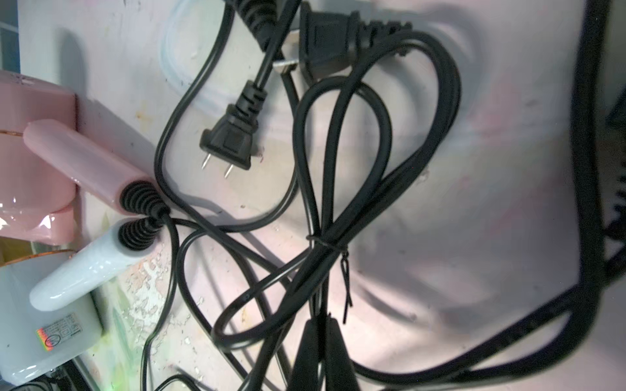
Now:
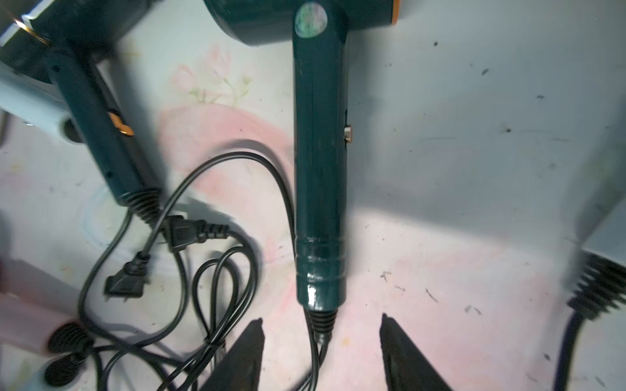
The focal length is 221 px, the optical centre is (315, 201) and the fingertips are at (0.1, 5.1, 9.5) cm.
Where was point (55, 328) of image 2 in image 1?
[129, 182]
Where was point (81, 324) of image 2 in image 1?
[157, 187]
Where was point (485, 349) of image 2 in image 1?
out of view
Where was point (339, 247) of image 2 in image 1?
out of view
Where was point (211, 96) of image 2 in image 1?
out of view
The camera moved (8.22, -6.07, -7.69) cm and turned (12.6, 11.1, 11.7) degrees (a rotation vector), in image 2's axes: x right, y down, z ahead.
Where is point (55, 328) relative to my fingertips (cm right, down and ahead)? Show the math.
In image 1: (129, 182)
Lens distortion: small, but non-square pixels can throw off triangulation
Estimated depth ≈ 20.1 cm
Right of the camera ≈ -23.8 cm
Down from the camera ≈ 10.8 cm
Offset = (right, down, depth) - fingertips = (-23.8, 10.8, 20.1) - (0.1, 5.1, 9.5) = (-23.9, 5.7, 10.6) cm
Between the fingers? no
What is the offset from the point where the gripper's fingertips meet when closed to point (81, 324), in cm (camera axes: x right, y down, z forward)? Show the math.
In image 1: (157, 187)
Lens distortion: small, but non-square pixels can throw off triangulation
Estimated depth ≈ 21.4 cm
Right of the camera ≈ -22.8 cm
Down from the camera ≈ 11.1 cm
Offset = (right, down, depth) - fingertips = (-22.8, 11.1, 21.4) - (0.1, 5.1, 9.5) = (-22.9, 6.0, 11.9) cm
Between the fingers? no
